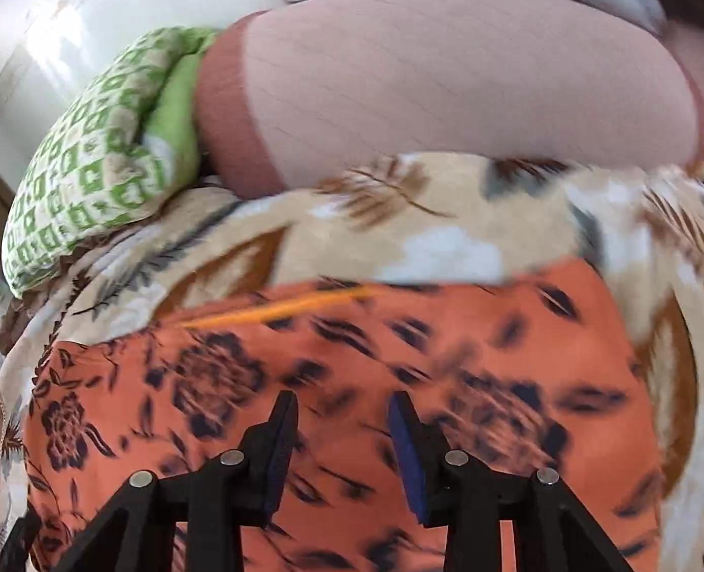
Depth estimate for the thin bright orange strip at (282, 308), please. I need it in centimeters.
20.8

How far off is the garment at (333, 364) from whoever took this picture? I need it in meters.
0.179

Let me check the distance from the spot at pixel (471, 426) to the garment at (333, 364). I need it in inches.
3.4

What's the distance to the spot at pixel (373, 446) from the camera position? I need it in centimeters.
14.8

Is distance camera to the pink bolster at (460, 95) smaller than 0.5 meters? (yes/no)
yes

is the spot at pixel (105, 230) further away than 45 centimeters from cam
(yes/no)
no

